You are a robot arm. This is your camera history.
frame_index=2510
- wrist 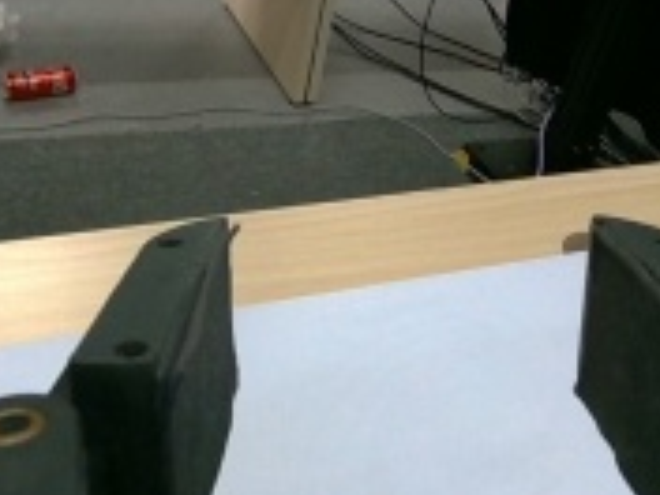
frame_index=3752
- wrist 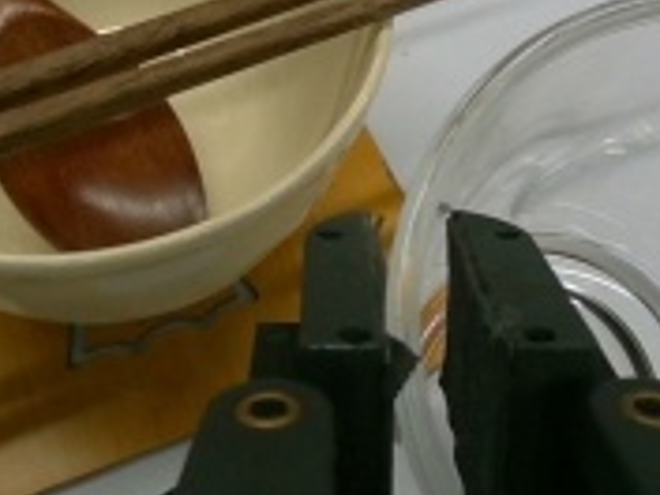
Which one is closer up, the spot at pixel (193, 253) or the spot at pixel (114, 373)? The spot at pixel (193, 253)
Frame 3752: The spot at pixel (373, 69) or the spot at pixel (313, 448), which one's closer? The spot at pixel (313, 448)
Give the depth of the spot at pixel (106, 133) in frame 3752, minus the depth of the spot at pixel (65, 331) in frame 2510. -0.20 meters
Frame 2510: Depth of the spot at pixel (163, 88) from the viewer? 1.85 meters
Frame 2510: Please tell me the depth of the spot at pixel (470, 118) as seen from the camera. 1.98 meters
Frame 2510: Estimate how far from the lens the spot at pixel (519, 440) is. 0.35 meters
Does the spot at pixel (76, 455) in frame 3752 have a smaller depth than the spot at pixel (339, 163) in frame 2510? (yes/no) Yes
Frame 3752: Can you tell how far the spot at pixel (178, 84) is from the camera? 0.14 meters
